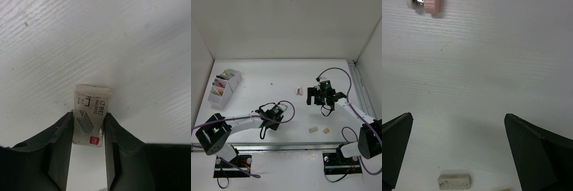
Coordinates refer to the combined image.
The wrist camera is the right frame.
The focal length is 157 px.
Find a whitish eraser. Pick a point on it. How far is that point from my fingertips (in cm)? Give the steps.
Where the fingertips would meet: pixel (457, 116), depth: about 14.9 cm
Whitish eraser: pixel (454, 182), depth: about 25.3 cm
Forward = object depth - fingertip depth = 25.3 - 14.9 = 10.4 cm
Right of the fingertips: about -0.5 cm
Down from the fingertips: about 12.1 cm
Distance = sqrt(forward^2 + right^2 + down^2) = sqrt(10.4^2 + (-0.5)^2 + 12.1^2) = 16.0 cm
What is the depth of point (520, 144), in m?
0.110
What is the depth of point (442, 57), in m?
0.231
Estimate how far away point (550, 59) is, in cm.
20.3
